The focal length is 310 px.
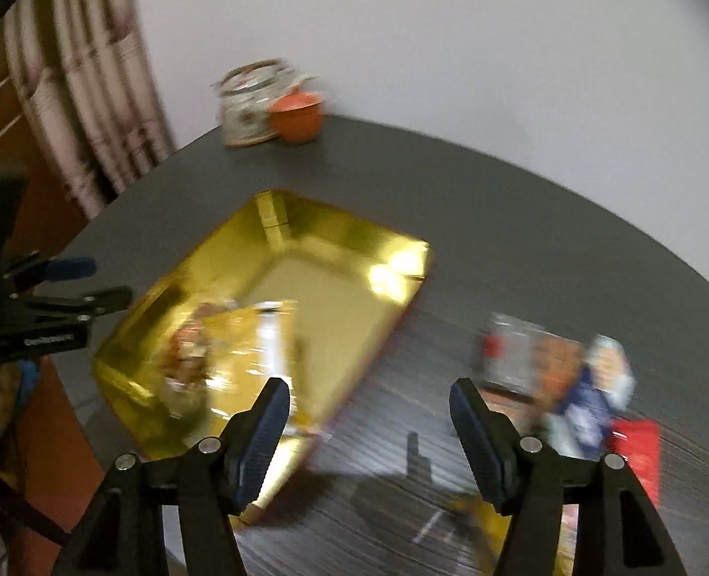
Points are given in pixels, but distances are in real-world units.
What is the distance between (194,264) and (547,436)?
11.83 inches

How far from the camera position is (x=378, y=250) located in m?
0.266

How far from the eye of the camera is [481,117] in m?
0.375

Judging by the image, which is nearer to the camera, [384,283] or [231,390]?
[231,390]

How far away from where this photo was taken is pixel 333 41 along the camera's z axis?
40.2 cm

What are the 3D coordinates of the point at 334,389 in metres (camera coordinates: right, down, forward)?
(-0.015, 0.072, 0.214)

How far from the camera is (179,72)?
636 millimetres

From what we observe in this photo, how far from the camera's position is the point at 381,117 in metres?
0.471

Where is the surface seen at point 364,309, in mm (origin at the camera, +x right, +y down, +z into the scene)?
(8, 18, 253)

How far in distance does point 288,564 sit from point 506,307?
0.865 ft

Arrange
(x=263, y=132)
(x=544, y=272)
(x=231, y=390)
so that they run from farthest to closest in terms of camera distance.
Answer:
1. (x=263, y=132)
2. (x=544, y=272)
3. (x=231, y=390)

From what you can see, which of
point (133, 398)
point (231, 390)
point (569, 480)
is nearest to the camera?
point (569, 480)

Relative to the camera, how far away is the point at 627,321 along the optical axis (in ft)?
0.743

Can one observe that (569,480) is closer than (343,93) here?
Yes

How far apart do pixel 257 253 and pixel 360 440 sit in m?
0.200

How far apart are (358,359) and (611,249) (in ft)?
1.100

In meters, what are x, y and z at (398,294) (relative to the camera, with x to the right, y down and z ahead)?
(0.036, 0.006, 0.260)

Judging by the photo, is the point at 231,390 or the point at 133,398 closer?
the point at 231,390

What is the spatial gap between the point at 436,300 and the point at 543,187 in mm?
266

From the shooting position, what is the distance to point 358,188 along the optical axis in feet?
1.185

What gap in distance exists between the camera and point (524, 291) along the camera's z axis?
0.844 feet

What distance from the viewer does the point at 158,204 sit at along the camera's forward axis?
386 millimetres

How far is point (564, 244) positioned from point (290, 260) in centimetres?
29.8
